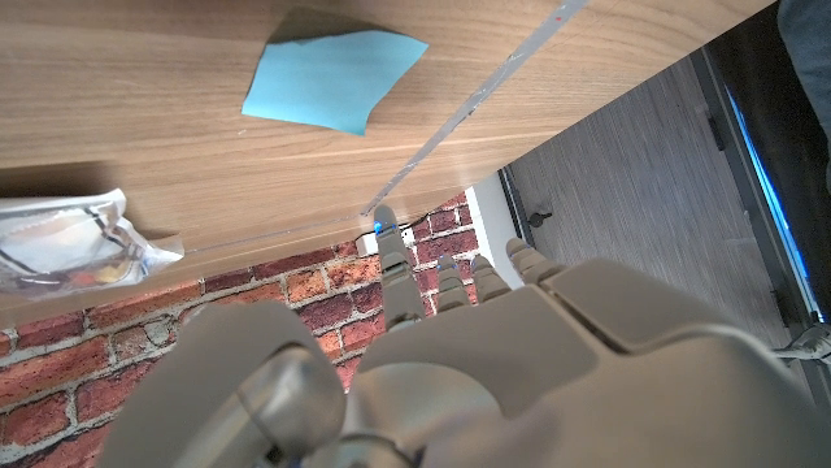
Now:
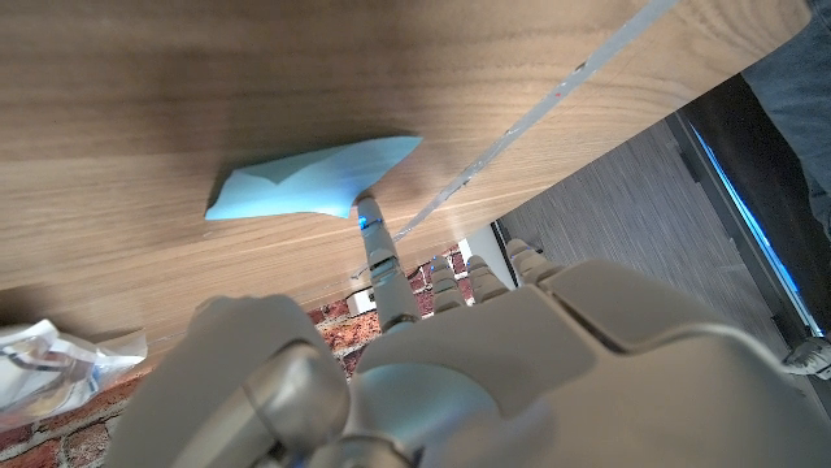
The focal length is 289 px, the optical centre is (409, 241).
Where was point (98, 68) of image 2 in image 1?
out of view
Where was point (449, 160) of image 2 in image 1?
[455, 83]
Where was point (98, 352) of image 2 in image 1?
[146, 244]
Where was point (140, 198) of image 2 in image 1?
[196, 82]
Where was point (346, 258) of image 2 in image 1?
[356, 186]
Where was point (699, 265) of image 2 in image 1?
[708, 237]
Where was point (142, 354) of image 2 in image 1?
[180, 253]
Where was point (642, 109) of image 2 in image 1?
[649, 48]
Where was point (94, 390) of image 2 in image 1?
[145, 274]
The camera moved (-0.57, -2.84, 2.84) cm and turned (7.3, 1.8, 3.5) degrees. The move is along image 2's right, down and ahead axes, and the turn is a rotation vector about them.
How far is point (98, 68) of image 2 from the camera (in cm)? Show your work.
In image 1: out of view, so can't triangulate
Depth by eye ~ 6.3 cm
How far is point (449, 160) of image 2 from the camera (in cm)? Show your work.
In image 1: (455, 83)
Lens distortion: small, but non-square pixels can throw off triangulation
Depth by eye ~ 17.9 cm
